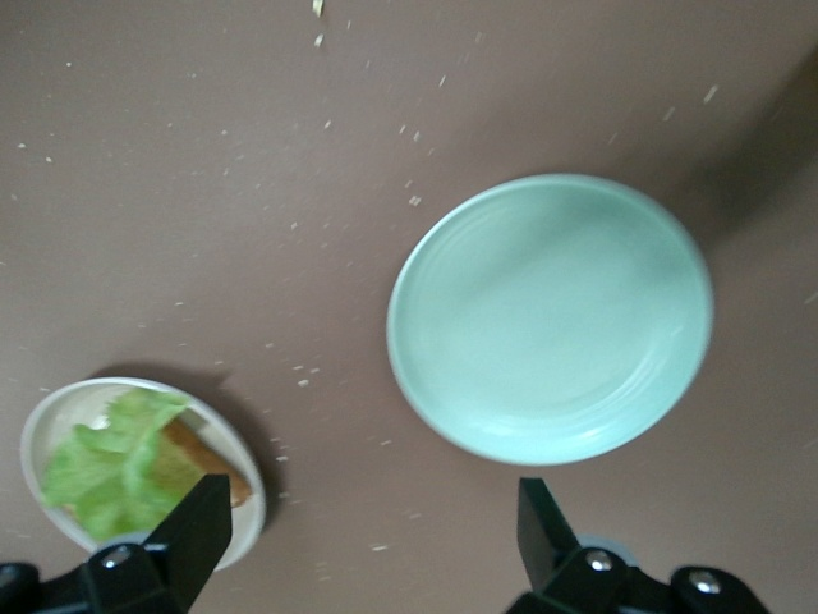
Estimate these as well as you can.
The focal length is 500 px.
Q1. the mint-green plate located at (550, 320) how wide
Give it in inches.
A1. Around 7.9 inches, I'd say.

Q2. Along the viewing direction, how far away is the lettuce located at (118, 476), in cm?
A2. Roughly 39.8 centimeters.

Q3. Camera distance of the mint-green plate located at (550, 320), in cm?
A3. 33.3 centimeters or so.

